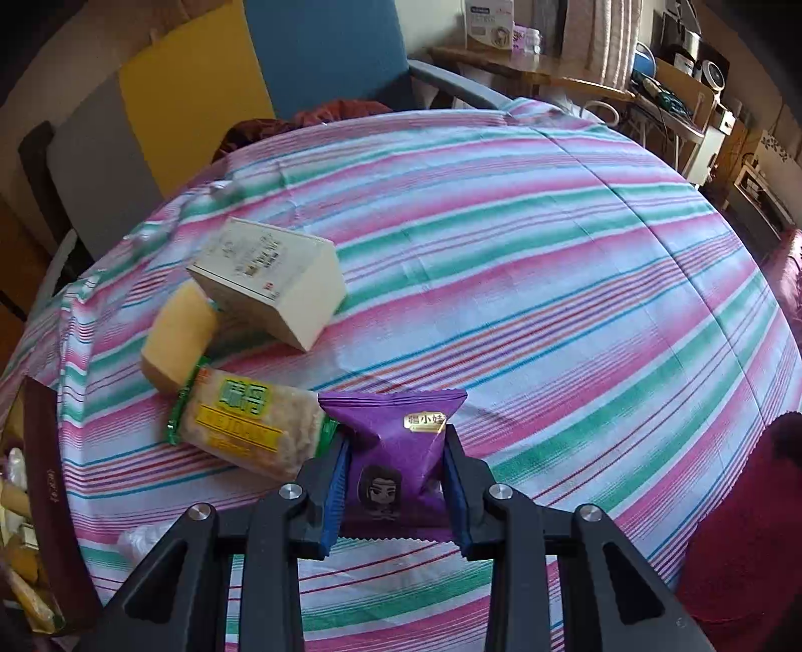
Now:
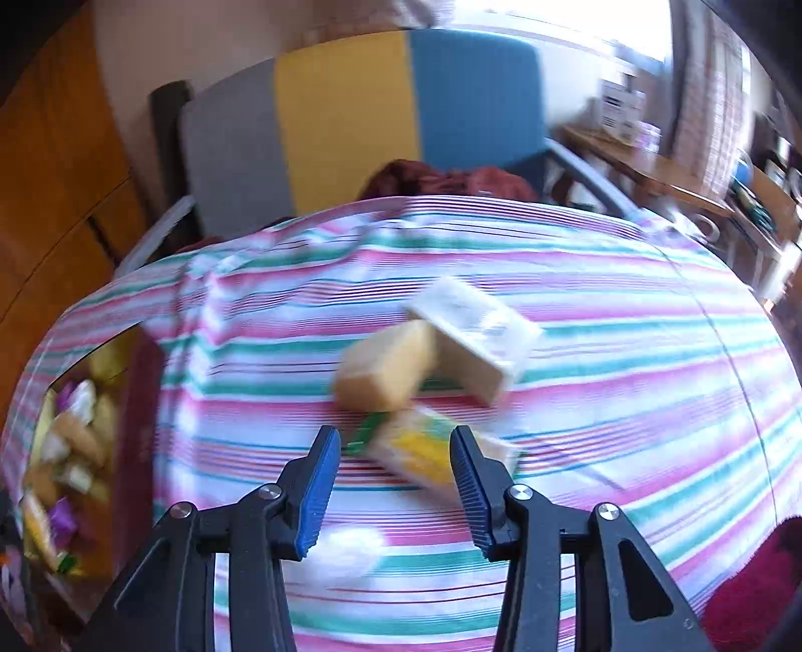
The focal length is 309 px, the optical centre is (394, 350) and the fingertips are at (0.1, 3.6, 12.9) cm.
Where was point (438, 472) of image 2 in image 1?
[237, 446]
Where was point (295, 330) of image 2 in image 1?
[130, 331]
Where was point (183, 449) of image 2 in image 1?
[74, 479]
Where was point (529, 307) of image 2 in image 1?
[351, 223]
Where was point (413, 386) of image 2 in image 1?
[201, 354]
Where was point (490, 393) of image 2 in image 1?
[292, 335]
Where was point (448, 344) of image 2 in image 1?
[227, 294]
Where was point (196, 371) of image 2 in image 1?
[71, 402]
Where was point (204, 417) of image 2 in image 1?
[84, 442]
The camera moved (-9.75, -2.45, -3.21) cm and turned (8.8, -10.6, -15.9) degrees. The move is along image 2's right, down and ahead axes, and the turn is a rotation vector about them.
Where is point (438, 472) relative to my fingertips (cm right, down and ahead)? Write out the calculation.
In image 1: (237, 446)
Lens distortion: too large to triangulate
Depth ~ 18.2 cm
Right of the camera ~ 2.8 cm
Down from the camera ~ 7.7 cm
Offset = (right, down, depth) - fingertips = (2.8, 7.7, 18.2) - (0.1, 3.6, 12.9) = (2.7, 4.1, 5.3) cm
Would the fingertips close on that exact spot? no
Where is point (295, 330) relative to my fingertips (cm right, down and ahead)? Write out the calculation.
In image 1: (130, 331)
Lens distortion: too large to triangulate
Depth ~ 29.1 cm
Right of the camera ~ -9.7 cm
Down from the camera ~ -1.9 cm
Offset = (right, down, depth) - fingertips = (-9.7, -1.9, 29.1) - (0.1, 3.6, 12.9) = (-9.8, -5.5, 16.2) cm
Would the fingertips close on that exact spot? no
